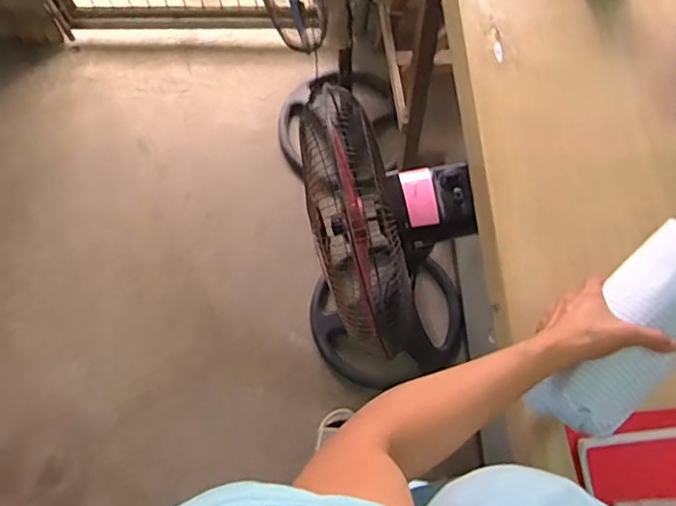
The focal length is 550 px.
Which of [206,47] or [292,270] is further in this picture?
[206,47]

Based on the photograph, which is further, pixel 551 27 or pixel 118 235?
pixel 118 235

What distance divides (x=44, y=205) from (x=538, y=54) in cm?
154.8

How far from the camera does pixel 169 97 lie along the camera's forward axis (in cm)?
198.3

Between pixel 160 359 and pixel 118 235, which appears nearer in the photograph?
pixel 160 359

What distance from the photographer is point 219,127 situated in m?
1.929

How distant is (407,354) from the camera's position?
1.584 meters

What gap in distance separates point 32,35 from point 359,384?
170.7cm

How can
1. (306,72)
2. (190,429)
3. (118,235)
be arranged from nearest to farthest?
(190,429)
(118,235)
(306,72)

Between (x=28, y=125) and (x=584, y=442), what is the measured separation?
6.442 feet

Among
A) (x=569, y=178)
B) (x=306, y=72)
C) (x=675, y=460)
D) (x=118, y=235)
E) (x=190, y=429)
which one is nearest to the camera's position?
(x=675, y=460)

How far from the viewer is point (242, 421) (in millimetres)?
1552

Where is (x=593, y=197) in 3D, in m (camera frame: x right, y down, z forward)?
(0.364, -0.079, 0.782)

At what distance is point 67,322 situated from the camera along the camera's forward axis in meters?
1.611

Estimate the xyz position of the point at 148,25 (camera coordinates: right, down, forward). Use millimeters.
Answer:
(-698, -840, 2081)

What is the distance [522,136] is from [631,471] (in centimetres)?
46.2

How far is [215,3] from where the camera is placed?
1.982 meters

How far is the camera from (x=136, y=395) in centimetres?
156.0

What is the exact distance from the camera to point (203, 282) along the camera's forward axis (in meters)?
1.691

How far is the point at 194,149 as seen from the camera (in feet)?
6.255

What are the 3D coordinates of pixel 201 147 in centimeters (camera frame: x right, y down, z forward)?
(-46.4, -35.9, 190.6)

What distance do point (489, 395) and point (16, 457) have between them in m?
1.498

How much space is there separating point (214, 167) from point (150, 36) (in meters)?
0.646
